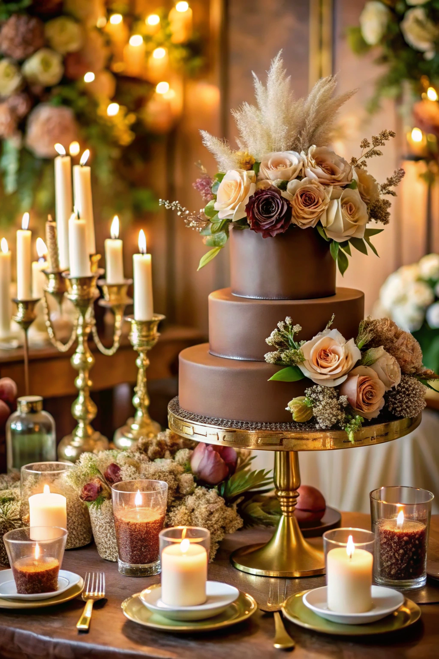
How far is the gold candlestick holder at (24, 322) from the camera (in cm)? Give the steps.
Edges: (26, 299), (26, 395)
True size ≈ 14.3 cm
Apparent size = 395 - 299 = 96 px
Focal length ≈ 1570 px
Distance from the camera = focal length × true size / apparent size = 1570 × 14.3 / 96 = 233.9 cm
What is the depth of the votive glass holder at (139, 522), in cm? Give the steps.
Edges: (139, 479), (139, 576)
True size ≈ 11.9 cm
Apparent size = 576 - 479 = 97 px
Distance from the camera = focal length × true size / apparent size = 1570 × 11.9 / 97 = 192.6 cm
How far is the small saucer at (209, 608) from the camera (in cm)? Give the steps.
Edges: (141, 601), (239, 593)
True size ≈ 11.3 cm
Apparent size = √((239 - 141)² + (601 - 593)²) = 98 px
Distance from the camera = focal length × true size / apparent size = 1570 × 11.3 / 98 = 181.0 cm
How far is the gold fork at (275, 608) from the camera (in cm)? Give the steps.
Edges: (271, 579), (280, 649)
True size ≈ 8.2 cm
Apparent size = √((280 - 271)² + (649 - 579)²) = 71 px
Distance from the camera = focal length × true size / apparent size = 1570 × 8.2 / 71 = 181.3 cm
